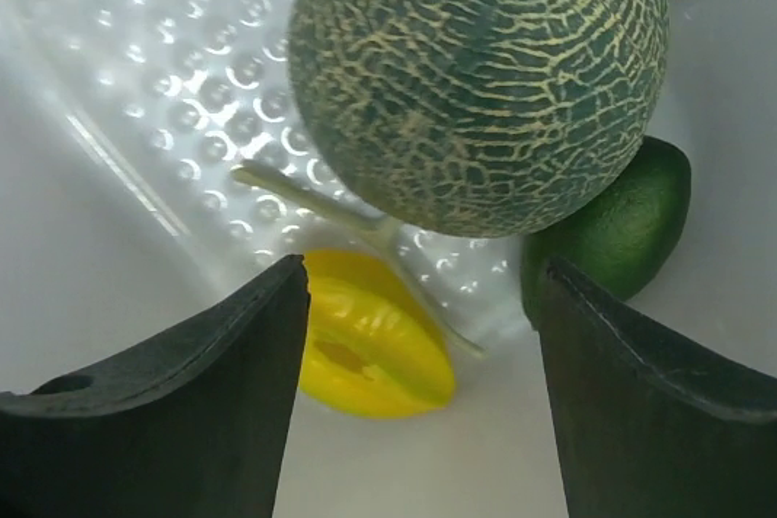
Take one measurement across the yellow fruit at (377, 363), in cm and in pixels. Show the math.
Real size ≈ 6.8 cm
Opposite edges: (376, 418), (381, 262)
Size in the image = √((381 - 376)² + (418 - 262)²) = 156 px
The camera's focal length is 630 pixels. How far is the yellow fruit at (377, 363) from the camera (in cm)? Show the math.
Depth = focal length × real size / size in the image = 630 × 6.8 / 156 = 27.5 cm
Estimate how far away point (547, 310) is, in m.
0.133
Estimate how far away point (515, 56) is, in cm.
15.1
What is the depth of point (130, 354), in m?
0.086
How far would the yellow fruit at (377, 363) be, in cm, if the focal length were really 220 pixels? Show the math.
Depth = focal length × real size / size in the image = 220 × 6.8 / 156 = 9.6 cm
